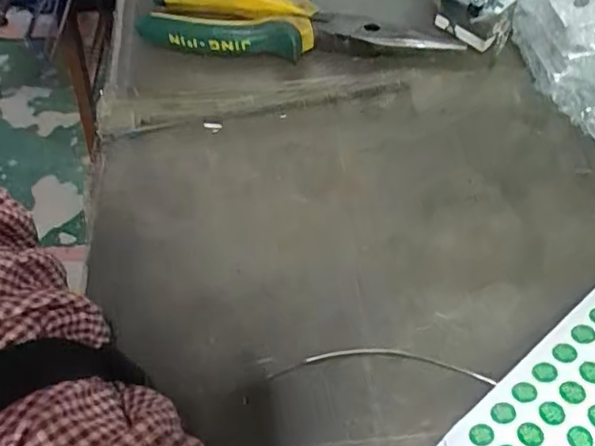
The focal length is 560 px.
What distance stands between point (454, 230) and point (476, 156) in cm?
5.1

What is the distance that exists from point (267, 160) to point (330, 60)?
0.09 m

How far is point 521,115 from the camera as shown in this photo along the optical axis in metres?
0.32

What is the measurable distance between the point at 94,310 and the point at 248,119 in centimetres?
14.2

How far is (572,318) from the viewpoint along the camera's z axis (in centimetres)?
24.8

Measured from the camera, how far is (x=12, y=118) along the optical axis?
1.49m

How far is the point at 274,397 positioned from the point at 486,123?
7.52 inches

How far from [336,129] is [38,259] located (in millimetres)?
172

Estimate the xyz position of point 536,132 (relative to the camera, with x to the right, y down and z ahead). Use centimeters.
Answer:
(13.4, -5.1, 31.2)

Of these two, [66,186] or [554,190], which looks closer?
[554,190]

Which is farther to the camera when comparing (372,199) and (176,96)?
(176,96)

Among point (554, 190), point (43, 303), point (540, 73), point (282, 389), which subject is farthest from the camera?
point (540, 73)

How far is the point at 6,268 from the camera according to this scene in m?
0.22

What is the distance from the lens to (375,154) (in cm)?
31.9

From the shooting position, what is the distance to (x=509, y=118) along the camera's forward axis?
31.7 centimetres

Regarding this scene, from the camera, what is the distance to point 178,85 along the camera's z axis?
0.35 m

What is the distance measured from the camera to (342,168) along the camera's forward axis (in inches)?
12.31

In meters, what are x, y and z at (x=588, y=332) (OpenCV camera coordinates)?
(0.127, 0.048, 0.241)

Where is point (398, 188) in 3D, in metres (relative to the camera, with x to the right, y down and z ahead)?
(0.055, -0.019, 0.303)

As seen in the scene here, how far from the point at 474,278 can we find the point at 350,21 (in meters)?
0.17

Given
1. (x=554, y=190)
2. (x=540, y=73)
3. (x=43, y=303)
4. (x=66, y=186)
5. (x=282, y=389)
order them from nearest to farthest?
(x=43, y=303)
(x=282, y=389)
(x=554, y=190)
(x=540, y=73)
(x=66, y=186)

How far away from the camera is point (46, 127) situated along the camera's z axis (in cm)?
144.7

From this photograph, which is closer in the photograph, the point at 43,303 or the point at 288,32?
the point at 43,303
